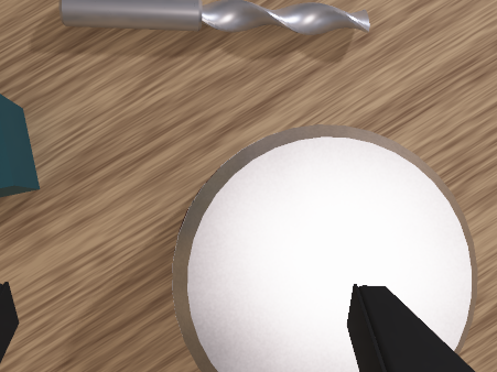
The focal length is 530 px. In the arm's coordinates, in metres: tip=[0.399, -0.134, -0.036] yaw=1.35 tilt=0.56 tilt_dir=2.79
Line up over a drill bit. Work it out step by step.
Drill bit: pixel (207, 14)
Going straight down, the gripper lands at: (180, 294)
Offset right in the image: about 0.009 m
Offset up in the image: about 0.084 m
Image right, in the arm's axes = (cos(yaw), sin(yaw)) = (cos(1.35), sin(1.35)) = (0.219, 0.976)
Image up, in the arm's axes = (-sin(yaw), cos(yaw)) = (-0.976, 0.219)
Move = offset right * image right + offset up * image up = 0.009 * (0.219, 0.976) + 0.084 * (-0.976, 0.219) = (-0.080, 0.027) m
New position = tip + move = (0.399, -0.134) + (-0.080, 0.027) = (0.319, -0.107) m
Length of the move = sqrt((-0.080)^2 + 0.027^2) = 0.084 m
Already lined up (within 0.02 m)? 0.084 >= 0.02, so no
